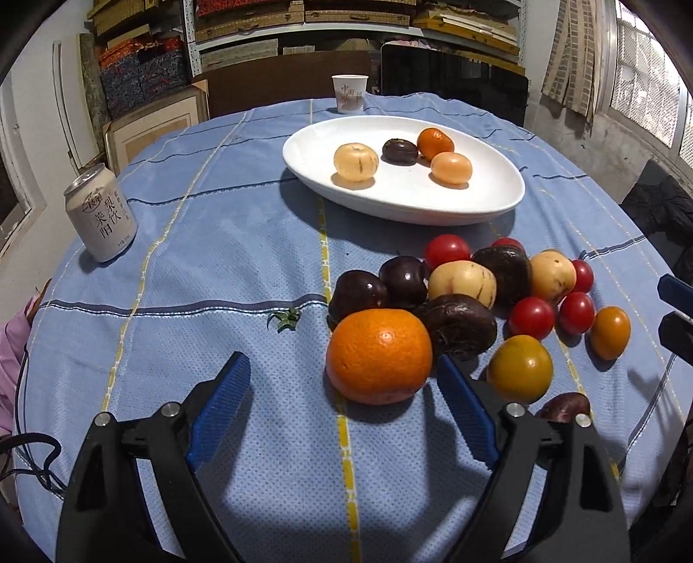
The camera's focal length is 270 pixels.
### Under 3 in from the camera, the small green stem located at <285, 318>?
no

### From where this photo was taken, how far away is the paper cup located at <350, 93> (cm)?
42.0

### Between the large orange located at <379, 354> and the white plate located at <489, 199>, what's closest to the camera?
large orange

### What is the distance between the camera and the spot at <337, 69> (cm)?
99.6

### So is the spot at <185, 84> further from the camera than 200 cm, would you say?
no

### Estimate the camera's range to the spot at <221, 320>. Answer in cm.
15.3

